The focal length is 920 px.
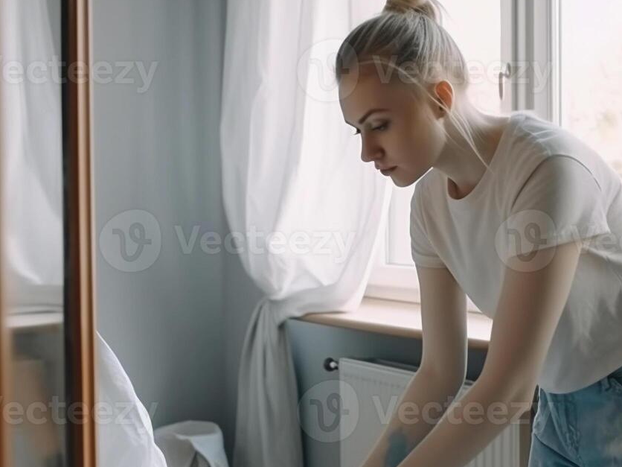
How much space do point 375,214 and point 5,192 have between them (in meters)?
2.14

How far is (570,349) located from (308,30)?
5.35 ft

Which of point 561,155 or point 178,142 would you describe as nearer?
point 561,155

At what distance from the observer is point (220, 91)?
3.07m

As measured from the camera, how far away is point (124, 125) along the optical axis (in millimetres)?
2912

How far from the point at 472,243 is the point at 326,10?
147 cm

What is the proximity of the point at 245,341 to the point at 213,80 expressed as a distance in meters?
0.88

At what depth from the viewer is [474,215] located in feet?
4.10

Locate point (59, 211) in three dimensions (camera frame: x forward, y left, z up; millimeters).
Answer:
(375, 100, 8)

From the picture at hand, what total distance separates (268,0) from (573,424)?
185cm

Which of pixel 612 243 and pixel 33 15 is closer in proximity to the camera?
pixel 33 15

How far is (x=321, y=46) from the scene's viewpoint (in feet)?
8.54

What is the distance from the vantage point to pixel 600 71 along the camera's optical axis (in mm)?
2100

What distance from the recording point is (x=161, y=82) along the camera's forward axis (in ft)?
9.79

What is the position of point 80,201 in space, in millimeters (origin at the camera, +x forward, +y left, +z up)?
(377, 92, 13)

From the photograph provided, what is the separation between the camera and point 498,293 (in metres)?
1.28

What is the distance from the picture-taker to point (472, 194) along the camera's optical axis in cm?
125

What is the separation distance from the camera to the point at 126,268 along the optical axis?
2.92 metres

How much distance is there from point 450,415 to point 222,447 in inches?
69.2

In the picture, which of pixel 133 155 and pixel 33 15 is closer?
pixel 33 15

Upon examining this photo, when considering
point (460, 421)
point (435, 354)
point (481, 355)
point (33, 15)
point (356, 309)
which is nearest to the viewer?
point (33, 15)

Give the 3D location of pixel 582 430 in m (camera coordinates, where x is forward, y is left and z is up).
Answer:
(1.21, -0.37, -0.26)

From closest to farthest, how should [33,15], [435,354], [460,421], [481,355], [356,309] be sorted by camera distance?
1. [33,15]
2. [460,421]
3. [435,354]
4. [481,355]
5. [356,309]
